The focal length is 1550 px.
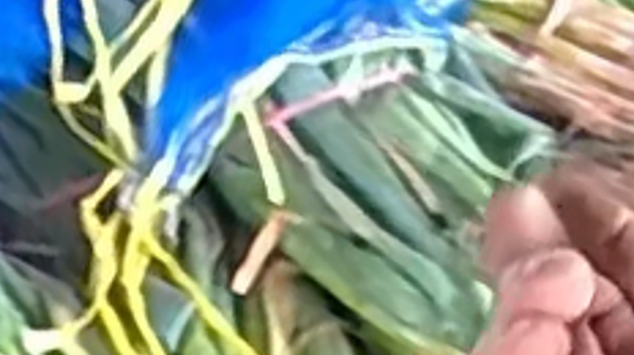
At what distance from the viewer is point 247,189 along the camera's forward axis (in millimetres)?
1489

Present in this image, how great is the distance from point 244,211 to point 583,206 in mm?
1080

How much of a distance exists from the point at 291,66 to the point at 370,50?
8.2cm

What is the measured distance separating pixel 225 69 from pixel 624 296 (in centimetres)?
109.9

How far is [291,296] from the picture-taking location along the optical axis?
146.4 centimetres

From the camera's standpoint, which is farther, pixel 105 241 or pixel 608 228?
pixel 105 241

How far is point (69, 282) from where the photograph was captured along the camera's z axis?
5.060 ft

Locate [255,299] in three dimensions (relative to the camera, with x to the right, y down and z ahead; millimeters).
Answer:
(-58, 115, 1470)

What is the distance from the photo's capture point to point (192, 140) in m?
1.49

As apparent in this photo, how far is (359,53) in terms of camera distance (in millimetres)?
1521

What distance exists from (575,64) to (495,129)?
0.28 m

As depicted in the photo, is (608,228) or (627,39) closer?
(608,228)

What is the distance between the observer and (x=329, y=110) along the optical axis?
1.51 metres

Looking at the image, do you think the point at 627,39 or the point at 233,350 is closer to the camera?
the point at 233,350

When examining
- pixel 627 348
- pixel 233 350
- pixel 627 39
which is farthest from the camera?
pixel 627 39

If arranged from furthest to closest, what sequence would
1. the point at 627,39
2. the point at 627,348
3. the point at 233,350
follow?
the point at 627,39 > the point at 233,350 > the point at 627,348

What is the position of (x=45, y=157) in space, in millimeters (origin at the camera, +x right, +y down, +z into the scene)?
(-303, -23, 1713)

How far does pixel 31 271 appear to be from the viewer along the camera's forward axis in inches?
58.79

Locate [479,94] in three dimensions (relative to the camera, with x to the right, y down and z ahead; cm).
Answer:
(16.2, -8.4, 156.5)

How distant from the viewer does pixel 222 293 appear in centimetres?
147.1

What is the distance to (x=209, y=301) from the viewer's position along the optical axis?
4.807 feet

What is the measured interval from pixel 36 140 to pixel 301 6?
0.40 meters

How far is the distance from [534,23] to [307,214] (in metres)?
0.50
